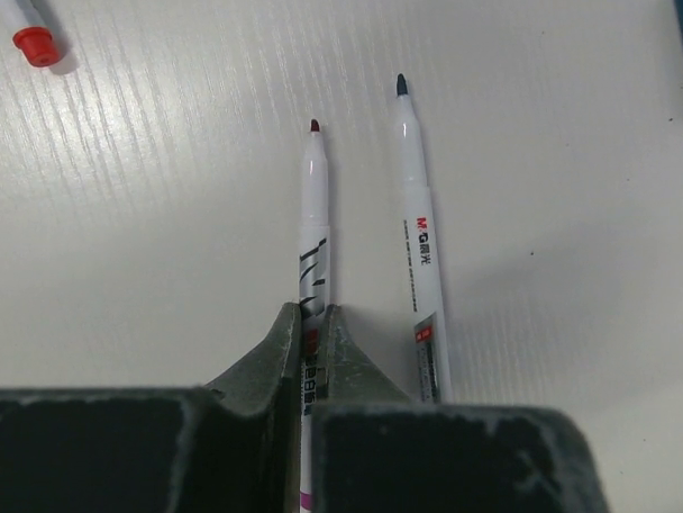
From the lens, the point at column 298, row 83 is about 0.139 m away.
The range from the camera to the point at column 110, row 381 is 0.151 m.
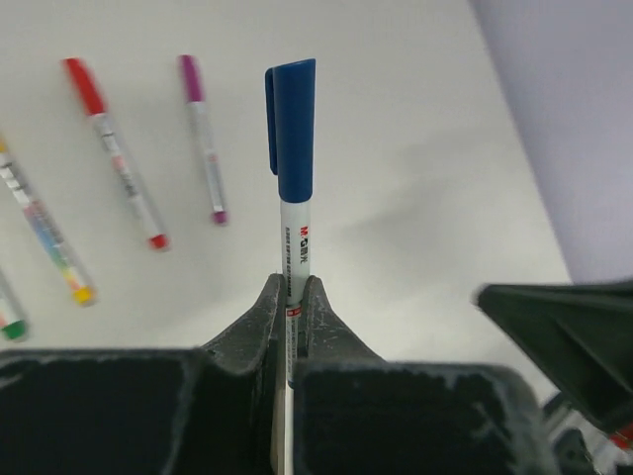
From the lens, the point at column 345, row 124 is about 0.413 m away.
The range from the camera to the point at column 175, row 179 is 0.290 m.
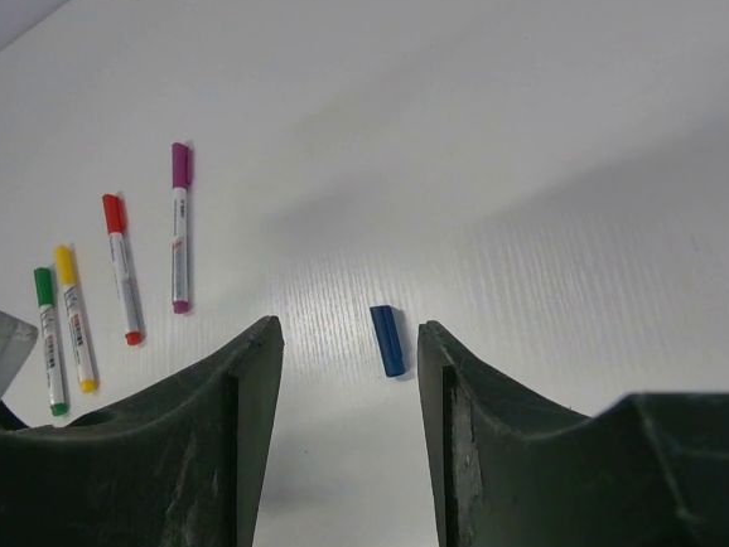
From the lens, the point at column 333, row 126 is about 0.338 m away.
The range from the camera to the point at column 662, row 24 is 0.253 m.
